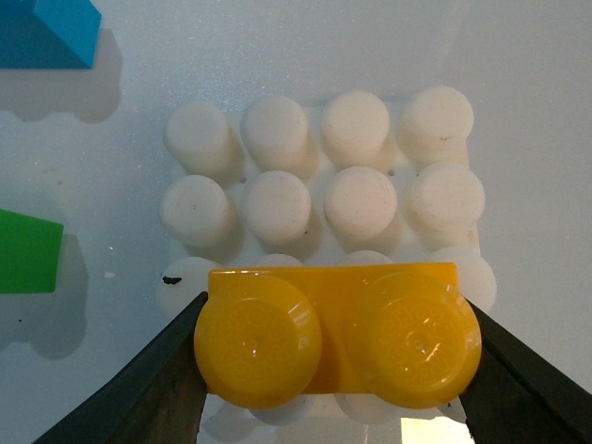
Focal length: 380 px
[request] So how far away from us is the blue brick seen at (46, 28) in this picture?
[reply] 0.158 meters
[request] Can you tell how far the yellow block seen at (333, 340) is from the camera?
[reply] 0.085 meters
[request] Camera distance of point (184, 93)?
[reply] 0.183 meters
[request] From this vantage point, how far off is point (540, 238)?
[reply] 0.156 meters
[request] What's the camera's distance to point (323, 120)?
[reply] 0.141 meters
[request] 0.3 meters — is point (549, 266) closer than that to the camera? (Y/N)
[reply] Y
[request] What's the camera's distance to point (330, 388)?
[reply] 0.085 meters
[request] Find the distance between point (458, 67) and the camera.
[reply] 0.175 meters
